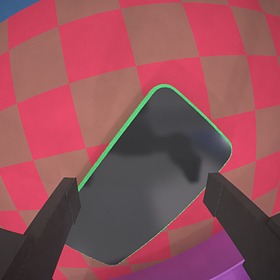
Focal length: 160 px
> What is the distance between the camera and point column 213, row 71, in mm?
Its depth is about 99 millimetres.
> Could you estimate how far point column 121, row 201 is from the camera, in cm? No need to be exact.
Roughly 11 centimetres.
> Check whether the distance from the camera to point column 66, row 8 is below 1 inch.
Nope.
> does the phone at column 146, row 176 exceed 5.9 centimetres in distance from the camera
Yep.
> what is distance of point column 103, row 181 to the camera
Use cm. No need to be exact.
10 centimetres or so.
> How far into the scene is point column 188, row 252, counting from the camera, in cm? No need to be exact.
It's about 13 centimetres away.
